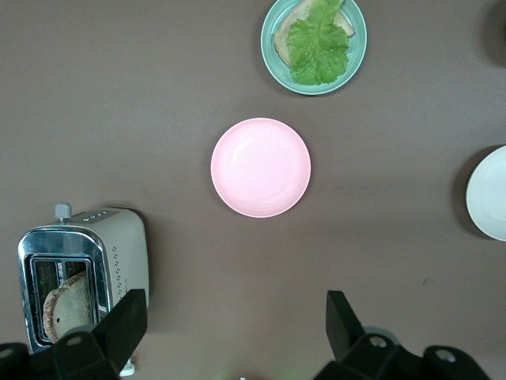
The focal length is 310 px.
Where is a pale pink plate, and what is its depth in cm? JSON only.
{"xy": [261, 166], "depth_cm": 63.4}
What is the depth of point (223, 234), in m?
0.66
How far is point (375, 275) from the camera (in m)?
0.66
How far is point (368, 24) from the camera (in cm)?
58.4
